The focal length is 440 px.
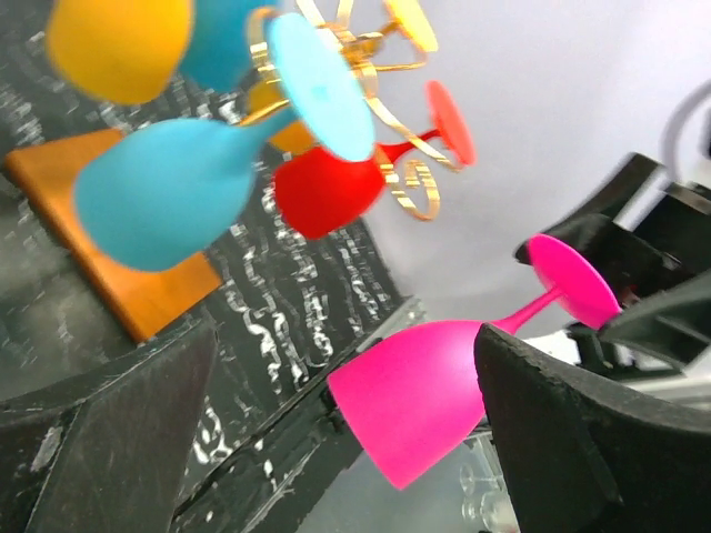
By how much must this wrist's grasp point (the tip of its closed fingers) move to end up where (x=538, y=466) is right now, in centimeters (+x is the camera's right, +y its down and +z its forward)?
(4.5, 2.6, -5.2)

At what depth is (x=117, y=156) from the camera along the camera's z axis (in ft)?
0.822

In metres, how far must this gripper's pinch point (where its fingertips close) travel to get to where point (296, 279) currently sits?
0.520

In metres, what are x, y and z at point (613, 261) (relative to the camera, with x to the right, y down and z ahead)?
(0.201, -0.006, 0.326)

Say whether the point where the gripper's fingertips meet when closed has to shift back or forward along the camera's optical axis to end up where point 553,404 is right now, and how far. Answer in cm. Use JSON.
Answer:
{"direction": "back", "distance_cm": 6.0}

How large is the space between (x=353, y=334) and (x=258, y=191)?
28.0 centimetres

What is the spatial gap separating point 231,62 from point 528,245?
27.9 cm

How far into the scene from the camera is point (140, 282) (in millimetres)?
445

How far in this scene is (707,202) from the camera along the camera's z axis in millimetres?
290

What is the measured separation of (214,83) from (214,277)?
22.7 cm

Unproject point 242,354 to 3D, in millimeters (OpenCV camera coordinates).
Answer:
(-131, 106, 543)

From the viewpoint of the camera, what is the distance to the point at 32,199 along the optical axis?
0.405 metres

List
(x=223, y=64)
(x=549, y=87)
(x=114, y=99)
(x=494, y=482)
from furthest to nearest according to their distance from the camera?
(x=494, y=482), (x=549, y=87), (x=223, y=64), (x=114, y=99)

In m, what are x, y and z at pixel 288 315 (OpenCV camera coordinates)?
(-0.085, 0.067, 0.627)

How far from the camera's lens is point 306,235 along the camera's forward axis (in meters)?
0.421

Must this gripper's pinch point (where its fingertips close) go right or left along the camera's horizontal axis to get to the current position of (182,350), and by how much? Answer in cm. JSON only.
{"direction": "left", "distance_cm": 4.4}

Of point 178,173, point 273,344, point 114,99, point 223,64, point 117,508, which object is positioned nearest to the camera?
point 117,508

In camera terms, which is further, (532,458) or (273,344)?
(273,344)

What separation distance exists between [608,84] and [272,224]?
1.788 feet

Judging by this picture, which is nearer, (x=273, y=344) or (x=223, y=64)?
(x=223, y=64)

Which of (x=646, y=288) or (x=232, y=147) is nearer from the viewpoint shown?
(x=232, y=147)

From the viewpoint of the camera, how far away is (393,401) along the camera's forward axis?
0.250 m

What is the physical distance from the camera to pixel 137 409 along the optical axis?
0.312 feet

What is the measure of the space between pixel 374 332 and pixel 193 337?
668 millimetres

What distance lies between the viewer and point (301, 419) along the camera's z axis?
1.922 feet

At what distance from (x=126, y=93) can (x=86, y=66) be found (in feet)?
0.092

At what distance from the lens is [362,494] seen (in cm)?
63.0
